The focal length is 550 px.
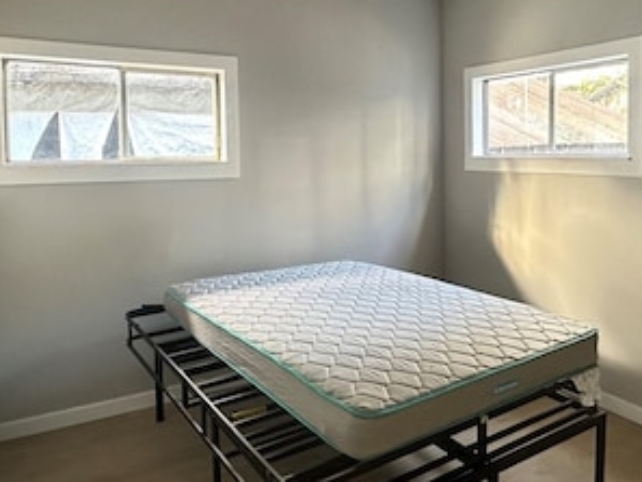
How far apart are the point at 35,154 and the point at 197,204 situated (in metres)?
0.88

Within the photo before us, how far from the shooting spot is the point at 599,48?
2.83m

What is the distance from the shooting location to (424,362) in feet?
6.34

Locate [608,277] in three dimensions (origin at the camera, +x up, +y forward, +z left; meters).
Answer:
(-0.18, 3.01, -1.59)

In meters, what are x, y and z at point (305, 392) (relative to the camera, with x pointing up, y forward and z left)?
(-0.47, 1.84, 0.04)

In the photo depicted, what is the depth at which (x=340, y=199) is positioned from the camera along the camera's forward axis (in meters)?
3.72

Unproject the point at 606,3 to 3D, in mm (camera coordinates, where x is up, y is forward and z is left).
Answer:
(1302, 2776, -1554)

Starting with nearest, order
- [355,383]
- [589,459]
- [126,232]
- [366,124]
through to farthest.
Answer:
[355,383], [589,459], [126,232], [366,124]

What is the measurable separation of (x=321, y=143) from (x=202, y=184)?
835 millimetres

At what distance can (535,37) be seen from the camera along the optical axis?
320 centimetres

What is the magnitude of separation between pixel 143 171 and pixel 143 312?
770mm

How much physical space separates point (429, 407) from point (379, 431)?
7.3 inches

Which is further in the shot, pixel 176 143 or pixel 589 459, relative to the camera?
pixel 176 143

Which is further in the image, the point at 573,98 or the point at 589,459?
the point at 573,98

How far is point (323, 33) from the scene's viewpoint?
3478mm

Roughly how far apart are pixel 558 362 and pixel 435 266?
86.0 inches

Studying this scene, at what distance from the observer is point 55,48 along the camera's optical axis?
9.07 feet

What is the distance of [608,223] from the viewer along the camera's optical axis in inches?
116

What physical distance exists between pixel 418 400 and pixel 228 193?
6.52 feet

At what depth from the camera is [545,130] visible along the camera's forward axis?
3340 millimetres

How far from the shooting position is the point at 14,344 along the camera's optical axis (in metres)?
2.93

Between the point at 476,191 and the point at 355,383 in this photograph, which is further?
the point at 476,191

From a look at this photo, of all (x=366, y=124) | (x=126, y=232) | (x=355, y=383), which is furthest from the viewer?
(x=366, y=124)
